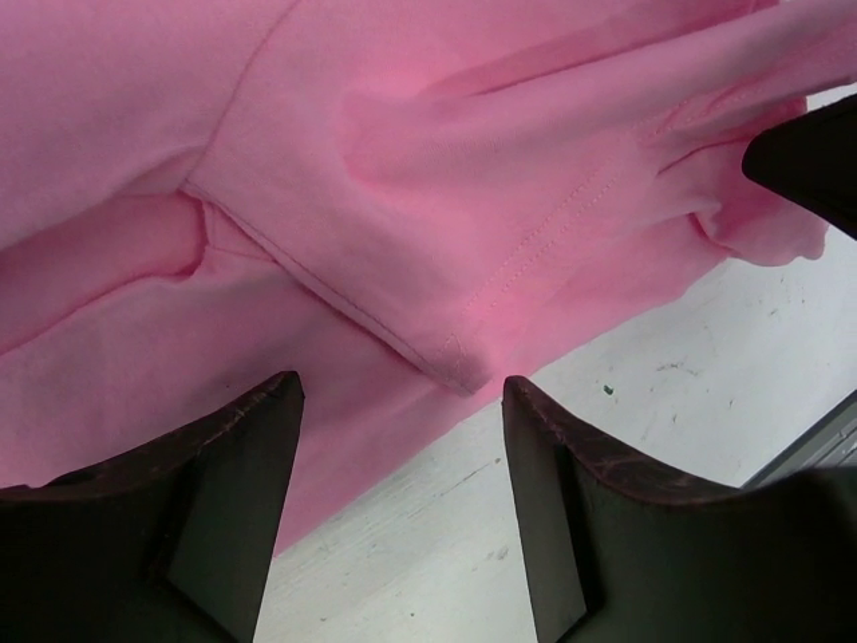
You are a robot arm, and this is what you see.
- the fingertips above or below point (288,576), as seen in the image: Above.
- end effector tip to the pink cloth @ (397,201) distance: 2.0 in.
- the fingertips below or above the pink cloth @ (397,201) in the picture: Below.
